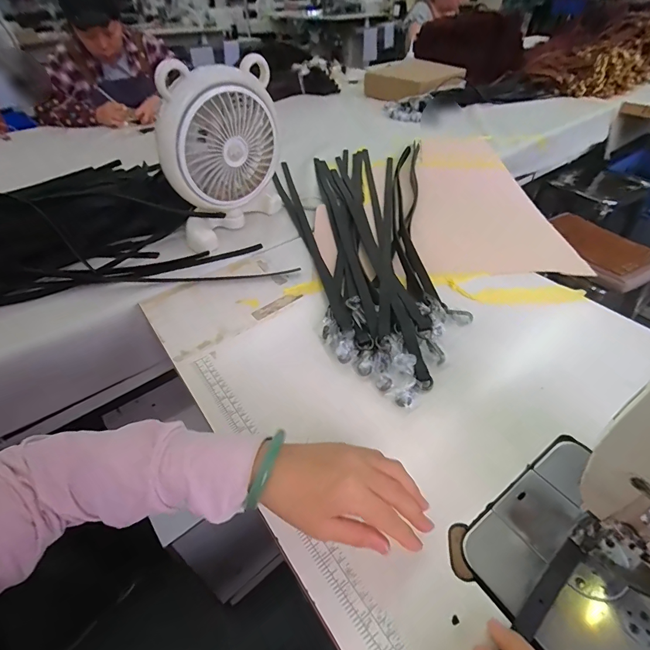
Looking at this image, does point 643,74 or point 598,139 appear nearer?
point 598,139

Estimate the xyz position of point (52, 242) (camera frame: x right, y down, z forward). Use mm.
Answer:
(-476, -145, 657)

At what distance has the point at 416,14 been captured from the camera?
2.212 meters

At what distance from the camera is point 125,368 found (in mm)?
625

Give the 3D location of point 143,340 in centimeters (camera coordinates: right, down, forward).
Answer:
(-29.0, 2.5, 59.9)

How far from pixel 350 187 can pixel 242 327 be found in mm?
499

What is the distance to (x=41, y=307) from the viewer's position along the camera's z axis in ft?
1.966

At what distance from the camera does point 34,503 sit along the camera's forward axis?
0.287 meters

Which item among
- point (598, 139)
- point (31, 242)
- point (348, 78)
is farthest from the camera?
point (348, 78)

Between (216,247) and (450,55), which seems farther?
(450,55)

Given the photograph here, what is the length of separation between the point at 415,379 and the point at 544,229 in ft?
1.517

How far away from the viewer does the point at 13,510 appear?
0.274 m

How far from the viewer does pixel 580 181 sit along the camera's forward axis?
5.215 feet

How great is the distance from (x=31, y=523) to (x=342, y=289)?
424 millimetres

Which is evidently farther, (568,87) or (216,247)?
(568,87)

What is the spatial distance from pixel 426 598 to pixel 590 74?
188.4 centimetres

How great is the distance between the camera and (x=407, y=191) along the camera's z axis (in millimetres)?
817

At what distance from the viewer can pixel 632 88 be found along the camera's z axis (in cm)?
150.4

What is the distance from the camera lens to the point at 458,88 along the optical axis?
136.8 cm

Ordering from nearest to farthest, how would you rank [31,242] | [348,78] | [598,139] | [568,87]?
[31,242] → [598,139] → [568,87] → [348,78]

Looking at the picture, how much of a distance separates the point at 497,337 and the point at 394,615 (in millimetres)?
335

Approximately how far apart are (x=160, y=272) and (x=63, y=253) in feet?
0.544

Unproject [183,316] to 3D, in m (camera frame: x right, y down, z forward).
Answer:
(-0.206, -0.012, 0.548)
